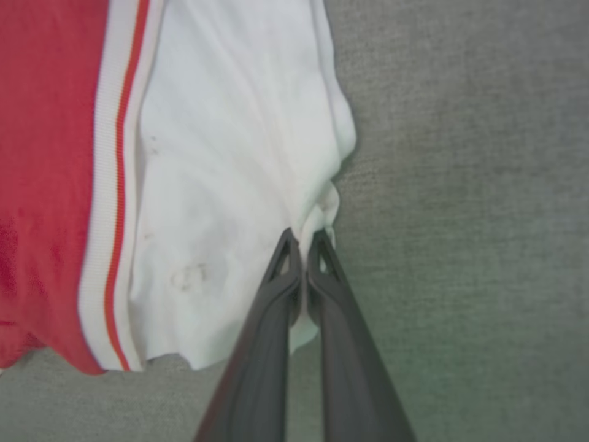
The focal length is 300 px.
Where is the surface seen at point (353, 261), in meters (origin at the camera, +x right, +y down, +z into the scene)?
(0.020, 0.014, 0.104)

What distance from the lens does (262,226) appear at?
101 mm

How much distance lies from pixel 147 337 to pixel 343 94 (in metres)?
0.12

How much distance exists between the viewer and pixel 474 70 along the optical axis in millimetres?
92

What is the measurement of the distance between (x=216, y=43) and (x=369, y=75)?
5.2 centimetres

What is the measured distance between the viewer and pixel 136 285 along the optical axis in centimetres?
11.5

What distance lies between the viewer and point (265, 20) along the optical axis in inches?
3.76

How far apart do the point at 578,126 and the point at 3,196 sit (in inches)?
8.52

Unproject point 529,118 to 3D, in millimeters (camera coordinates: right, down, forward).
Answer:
(73, -32, 90)

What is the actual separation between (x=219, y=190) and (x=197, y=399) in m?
0.09

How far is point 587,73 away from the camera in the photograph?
85 mm

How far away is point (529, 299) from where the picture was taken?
0.09m

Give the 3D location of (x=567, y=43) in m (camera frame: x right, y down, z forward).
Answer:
(0.084, -0.055, 0.086)

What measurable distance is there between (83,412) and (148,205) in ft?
0.35

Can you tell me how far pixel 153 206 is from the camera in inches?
4.34

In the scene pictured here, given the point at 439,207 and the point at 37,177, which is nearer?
the point at 439,207

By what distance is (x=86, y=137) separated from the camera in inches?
4.46

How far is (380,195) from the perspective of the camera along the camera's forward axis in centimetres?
10.1

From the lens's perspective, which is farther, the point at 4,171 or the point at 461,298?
the point at 4,171

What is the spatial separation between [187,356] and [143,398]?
3.7cm
